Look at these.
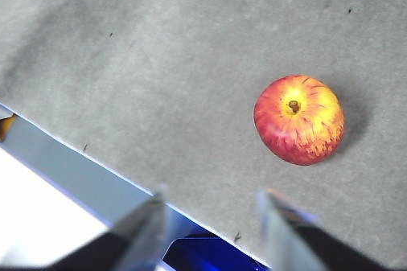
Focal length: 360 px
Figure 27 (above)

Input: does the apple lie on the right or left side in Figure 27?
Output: right
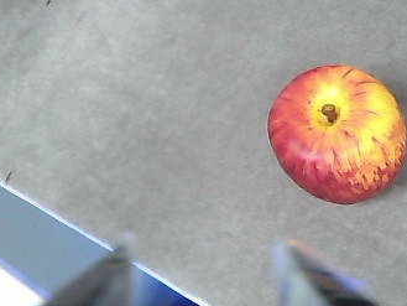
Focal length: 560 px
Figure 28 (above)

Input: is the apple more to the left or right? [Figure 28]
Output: right
